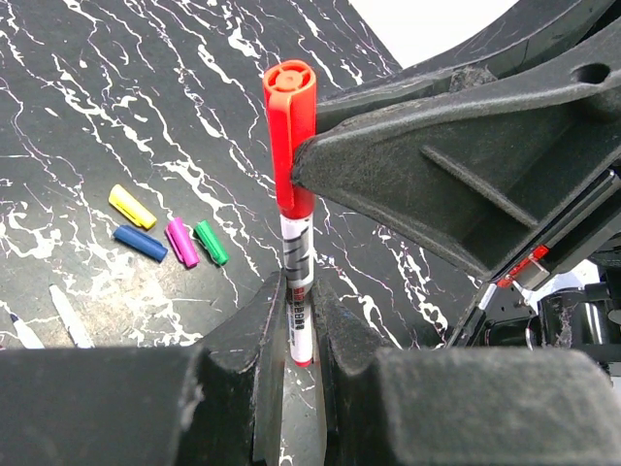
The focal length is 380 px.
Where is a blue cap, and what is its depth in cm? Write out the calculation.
Pixel: (126, 233)
Opposite edges: (117, 229), (165, 255)
Apparent size = sqrt((165 - 117)**2 + (255 - 229)**2) = 55 px
Real size ~ 4.1 cm
Distance from the camera = focal length * real size / apparent size = 380 * 4.1 / 55 = 28.3 cm
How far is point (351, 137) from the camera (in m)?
0.094
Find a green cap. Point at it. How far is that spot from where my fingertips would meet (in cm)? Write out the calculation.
Where the fingertips would meet: pixel (298, 284), depth ~ 14.9 cm
Green cap: pixel (210, 242), depth ~ 32.5 cm
Ahead = object depth - fingertip depth = 32.5 - 14.9 = 17.6 cm
Right of the fingertips ~ -7.8 cm
Down from the fingertips ~ -1.3 cm
Total distance = sqrt(ahead**2 + right**2 + down**2) = sqrt(17.6**2 + (-7.8)**2 + (-1.3)**2) = 19.3 cm
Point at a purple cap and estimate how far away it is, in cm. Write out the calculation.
Pixel: (184, 249)
Opposite edges: (171, 222), (192, 266)
Apparent size = sqrt((192 - 171)**2 + (266 - 222)**2) = 49 px
Real size ~ 4.1 cm
Distance from the camera = focal length * real size / apparent size = 380 * 4.1 / 49 = 31.8 cm
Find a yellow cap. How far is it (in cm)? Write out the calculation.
Pixel: (121, 199)
Opposite edges: (110, 190), (151, 226)
Apparent size = sqrt((151 - 110)**2 + (226 - 190)**2) = 55 px
Real size ~ 4.2 cm
Distance from the camera = focal length * real size / apparent size = 380 * 4.2 / 55 = 29.0 cm
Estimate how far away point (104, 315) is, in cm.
27.8
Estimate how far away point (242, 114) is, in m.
0.402
